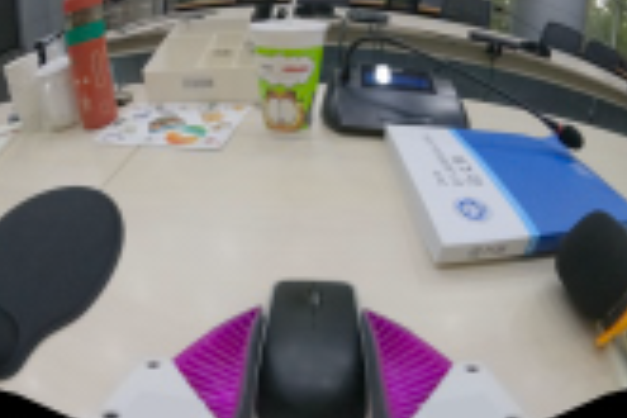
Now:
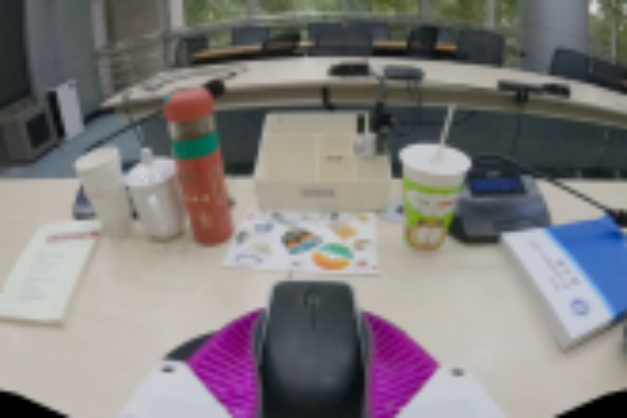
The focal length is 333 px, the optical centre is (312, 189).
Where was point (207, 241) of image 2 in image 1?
[89, 125]
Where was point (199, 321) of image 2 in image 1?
[48, 182]
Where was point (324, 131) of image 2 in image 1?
[223, 29]
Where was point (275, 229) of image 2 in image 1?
[149, 116]
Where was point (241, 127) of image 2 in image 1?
hidden
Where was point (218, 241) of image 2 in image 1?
[99, 126]
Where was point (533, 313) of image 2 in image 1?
[403, 211]
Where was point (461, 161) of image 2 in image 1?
[316, 26]
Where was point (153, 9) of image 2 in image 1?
out of view
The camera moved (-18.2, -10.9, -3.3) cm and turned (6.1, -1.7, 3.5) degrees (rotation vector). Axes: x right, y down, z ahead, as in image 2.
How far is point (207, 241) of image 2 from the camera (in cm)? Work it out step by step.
In image 1: (89, 125)
Lens distortion: too large to triangulate
Depth by eye ≈ 47.3 cm
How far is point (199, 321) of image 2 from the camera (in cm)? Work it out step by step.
In image 1: (48, 182)
Lens distortion: too large to triangulate
Depth by eye ≈ 35.3 cm
